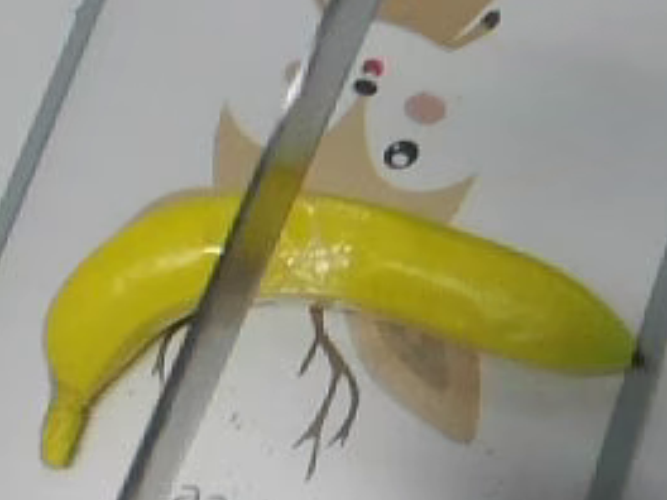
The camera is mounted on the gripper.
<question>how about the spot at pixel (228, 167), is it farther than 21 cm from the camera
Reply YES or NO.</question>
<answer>YES</answer>
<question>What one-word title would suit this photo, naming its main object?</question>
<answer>Banana</answer>
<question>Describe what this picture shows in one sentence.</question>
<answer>A shiny yellow banana lies across a white surface printed with a cartoon antlered animal, with a long grey strip crossing diagonally over it.</answer>
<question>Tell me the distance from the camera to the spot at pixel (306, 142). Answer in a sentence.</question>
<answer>It's 40.5 cm away.</answer>
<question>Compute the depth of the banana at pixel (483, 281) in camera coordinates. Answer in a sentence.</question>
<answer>The camera is 36.1 cm from the banana at pixel (483, 281).</answer>
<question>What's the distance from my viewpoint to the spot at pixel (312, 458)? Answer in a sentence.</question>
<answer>I'd say 38.7 cm.</answer>
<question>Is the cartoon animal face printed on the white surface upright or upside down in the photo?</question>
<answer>Upside down</answer>
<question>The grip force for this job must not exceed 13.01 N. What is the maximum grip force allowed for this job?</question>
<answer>13.01 N</answer>
